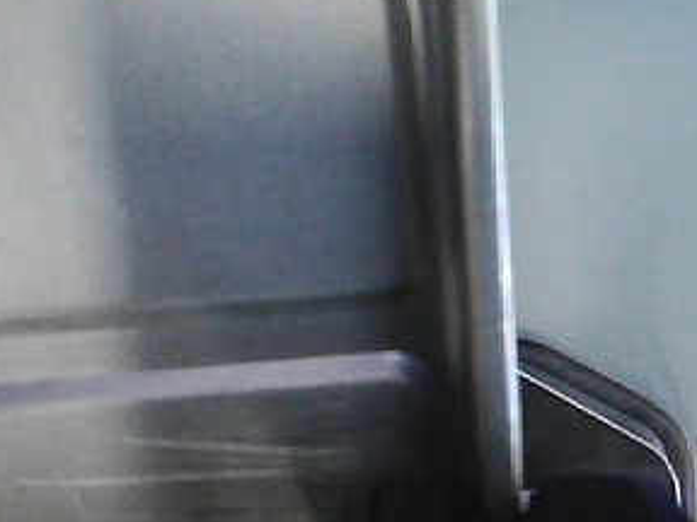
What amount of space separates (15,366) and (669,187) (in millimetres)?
821

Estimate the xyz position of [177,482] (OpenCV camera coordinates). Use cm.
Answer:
(-1.7, 2.2, 12.5)

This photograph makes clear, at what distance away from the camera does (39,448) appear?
0.12 m

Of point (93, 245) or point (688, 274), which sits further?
point (688, 274)

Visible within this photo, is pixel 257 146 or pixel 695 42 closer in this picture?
pixel 257 146

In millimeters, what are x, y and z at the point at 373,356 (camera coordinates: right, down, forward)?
(3, 10, 120)

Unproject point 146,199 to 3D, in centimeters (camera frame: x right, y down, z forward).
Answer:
(-1.9, -0.6, 11.7)

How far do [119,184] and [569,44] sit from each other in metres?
0.90

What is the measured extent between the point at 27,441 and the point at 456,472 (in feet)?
0.14

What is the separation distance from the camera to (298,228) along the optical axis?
0.385 feet

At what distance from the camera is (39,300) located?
0.12 meters

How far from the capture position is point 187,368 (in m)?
0.12

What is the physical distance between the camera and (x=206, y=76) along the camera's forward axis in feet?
0.37

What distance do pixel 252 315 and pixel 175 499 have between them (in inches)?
0.83

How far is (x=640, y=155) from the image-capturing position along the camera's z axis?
90.6 centimetres

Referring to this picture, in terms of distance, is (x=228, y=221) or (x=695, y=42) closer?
(x=228, y=221)

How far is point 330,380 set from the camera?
121 millimetres

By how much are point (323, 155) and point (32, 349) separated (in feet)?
0.11

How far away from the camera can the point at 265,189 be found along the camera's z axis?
116 millimetres

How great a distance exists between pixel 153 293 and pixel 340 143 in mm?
23

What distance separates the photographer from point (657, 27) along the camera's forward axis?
0.91 m
